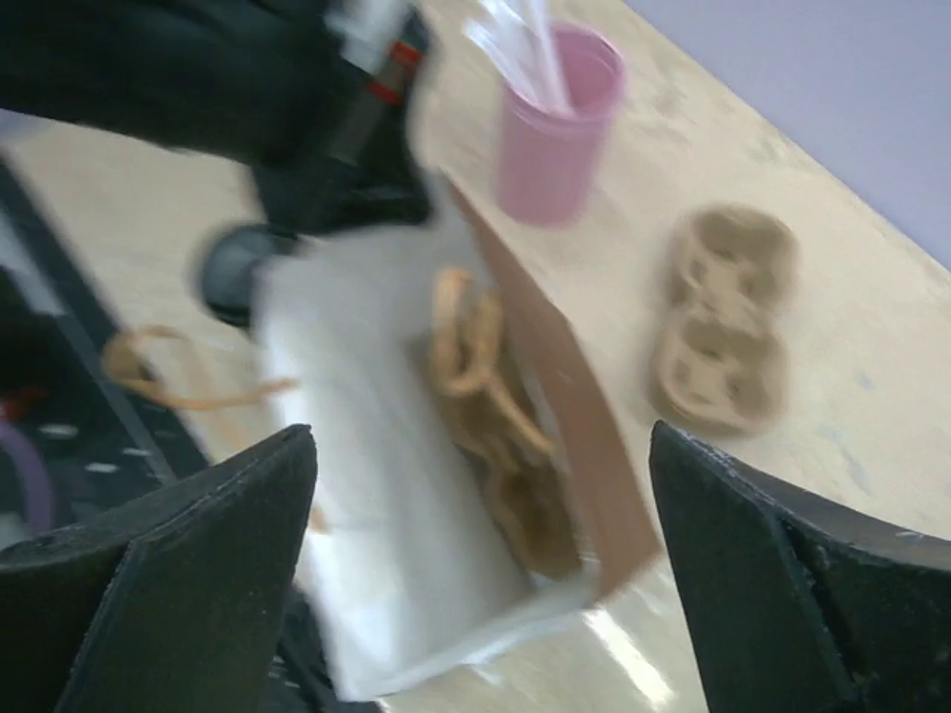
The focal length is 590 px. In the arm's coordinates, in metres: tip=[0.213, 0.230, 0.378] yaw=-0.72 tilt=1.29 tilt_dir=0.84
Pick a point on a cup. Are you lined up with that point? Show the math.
Cup: pixel (550, 159)
Spot straight below the gripper: (463, 563)
Gap right in the picture: about 0.068 m
Gap up in the picture: about 0.329 m
Picture right, in the arm's axes = (cos(yaw), sin(yaw)) = (cos(-0.72), sin(-0.72)) = (0.752, -0.659)
Picture up, in the arm's axes = (-sin(yaw), cos(yaw)) = (0.659, 0.752)
Move = gap right * picture right + gap up * picture up = 0.068 * (0.752, -0.659) + 0.329 * (0.659, 0.752) = (0.268, 0.203) m
Goal = tip + move = (0.213, 0.230) + (0.268, 0.203) = (0.481, 0.433) m
Length of the move = sqrt(0.268^2 + 0.203^2) = 0.336 m
Lined up (within 0.02 m)? 0.336 >= 0.02, so no
